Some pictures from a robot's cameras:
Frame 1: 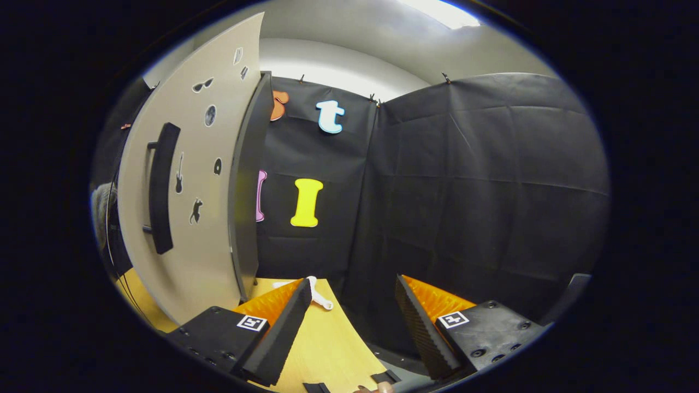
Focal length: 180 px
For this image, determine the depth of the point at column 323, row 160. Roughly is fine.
About 888 mm

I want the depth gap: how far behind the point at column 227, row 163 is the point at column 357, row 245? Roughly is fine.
About 670 mm

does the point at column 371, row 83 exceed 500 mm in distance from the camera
Yes

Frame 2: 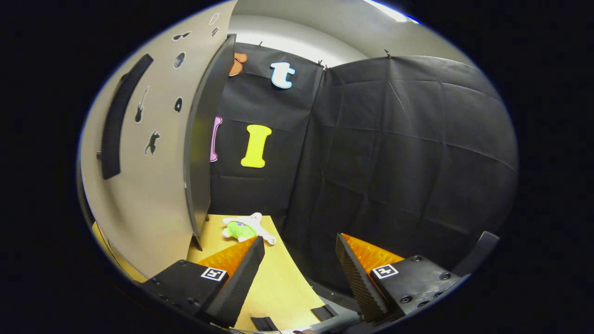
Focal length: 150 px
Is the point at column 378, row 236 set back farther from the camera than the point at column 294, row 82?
No

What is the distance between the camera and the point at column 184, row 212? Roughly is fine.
About 304 mm

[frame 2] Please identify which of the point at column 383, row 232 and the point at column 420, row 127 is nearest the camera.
The point at column 420, row 127

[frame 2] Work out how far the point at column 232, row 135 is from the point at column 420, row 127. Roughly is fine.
About 931 mm

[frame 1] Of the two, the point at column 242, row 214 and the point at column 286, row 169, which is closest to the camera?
The point at column 242, row 214

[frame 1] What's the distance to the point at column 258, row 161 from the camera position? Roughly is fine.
About 558 mm

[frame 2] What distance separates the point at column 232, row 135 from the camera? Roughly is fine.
About 728 mm

